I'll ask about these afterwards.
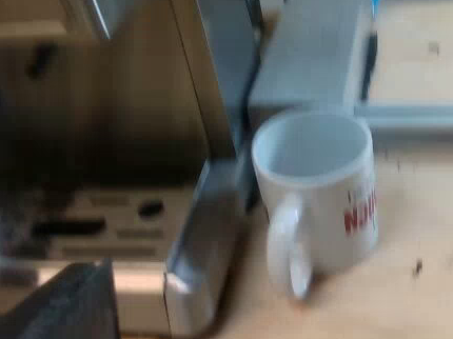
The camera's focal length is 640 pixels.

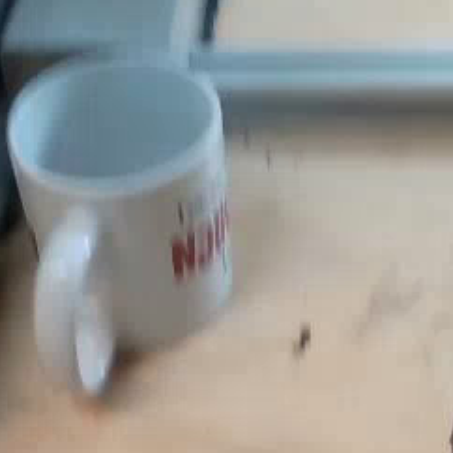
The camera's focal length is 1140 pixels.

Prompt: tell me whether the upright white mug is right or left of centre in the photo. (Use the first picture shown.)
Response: Right

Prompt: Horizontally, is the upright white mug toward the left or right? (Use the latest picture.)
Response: Left

